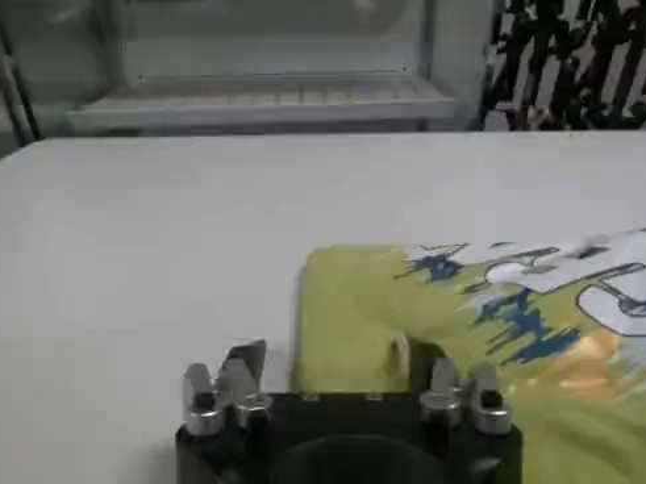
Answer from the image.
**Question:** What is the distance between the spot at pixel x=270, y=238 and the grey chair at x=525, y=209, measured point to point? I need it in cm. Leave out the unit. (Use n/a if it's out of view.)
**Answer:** n/a

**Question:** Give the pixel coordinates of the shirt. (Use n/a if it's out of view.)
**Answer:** x=517, y=329

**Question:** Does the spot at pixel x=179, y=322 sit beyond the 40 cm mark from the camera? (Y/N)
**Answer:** N.

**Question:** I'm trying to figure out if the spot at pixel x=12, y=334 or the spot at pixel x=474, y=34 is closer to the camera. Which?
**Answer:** spot at pixel x=12, y=334

